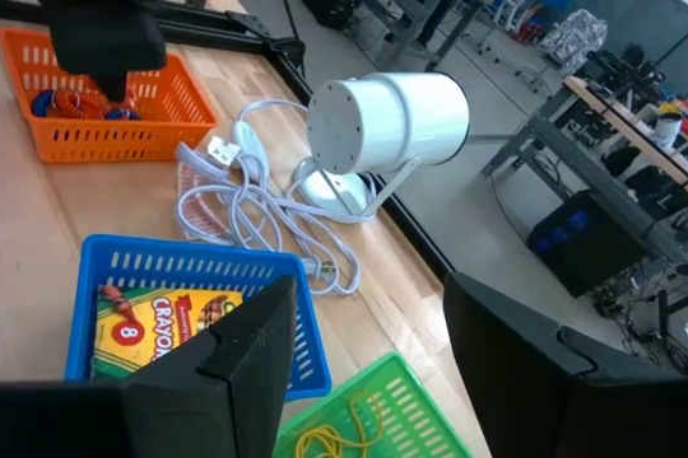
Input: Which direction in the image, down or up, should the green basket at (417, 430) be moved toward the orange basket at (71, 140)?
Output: Up
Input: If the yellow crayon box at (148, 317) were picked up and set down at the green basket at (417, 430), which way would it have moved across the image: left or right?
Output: Right
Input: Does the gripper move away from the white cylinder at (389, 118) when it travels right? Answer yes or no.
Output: No
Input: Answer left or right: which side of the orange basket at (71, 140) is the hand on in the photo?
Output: Right
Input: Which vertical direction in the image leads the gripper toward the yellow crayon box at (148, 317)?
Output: Down
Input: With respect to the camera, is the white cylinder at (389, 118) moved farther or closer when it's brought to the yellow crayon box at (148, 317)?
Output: Closer
